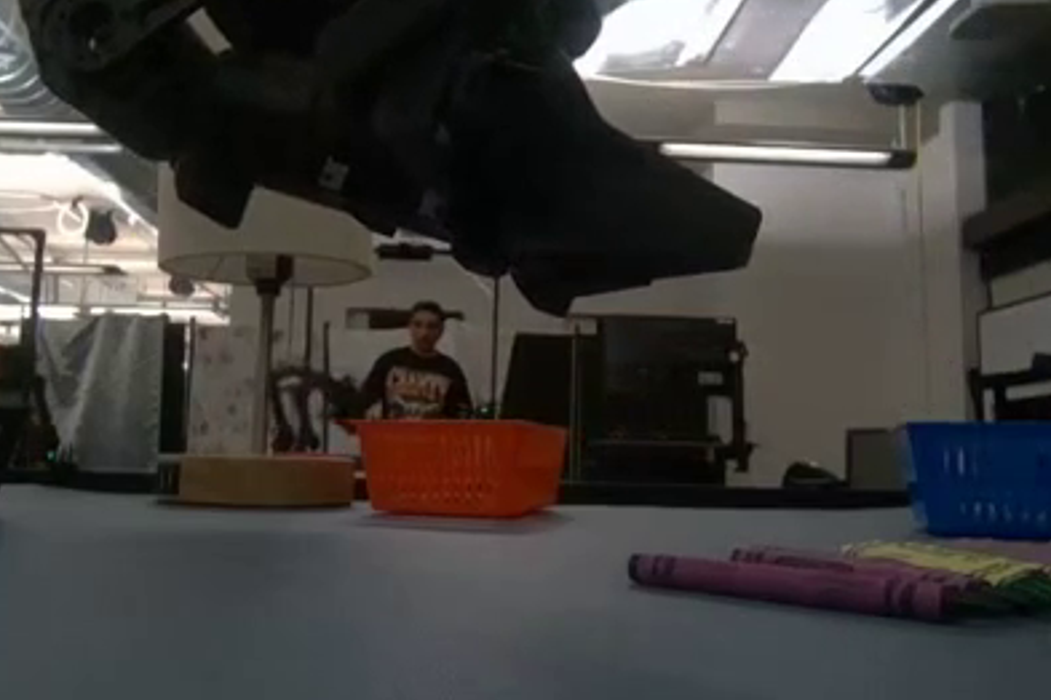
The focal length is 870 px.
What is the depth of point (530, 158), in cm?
26.2
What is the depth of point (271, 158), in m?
0.324
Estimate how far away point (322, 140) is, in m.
0.310
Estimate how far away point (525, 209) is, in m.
0.270
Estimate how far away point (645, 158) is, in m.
0.271
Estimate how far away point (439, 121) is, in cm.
22.3
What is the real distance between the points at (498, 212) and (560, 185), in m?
0.030
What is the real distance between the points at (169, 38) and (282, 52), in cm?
4.1
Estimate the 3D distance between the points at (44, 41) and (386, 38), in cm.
17.5
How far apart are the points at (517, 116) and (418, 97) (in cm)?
5.1
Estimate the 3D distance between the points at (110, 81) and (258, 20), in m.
0.061
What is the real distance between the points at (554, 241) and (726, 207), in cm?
5.3
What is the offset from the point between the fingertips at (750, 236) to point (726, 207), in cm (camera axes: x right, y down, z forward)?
-1.2, -0.7, -1.4
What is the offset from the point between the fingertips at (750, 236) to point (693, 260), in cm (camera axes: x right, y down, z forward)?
-1.4, 0.6, 1.7
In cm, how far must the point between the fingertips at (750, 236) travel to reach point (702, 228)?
2.4
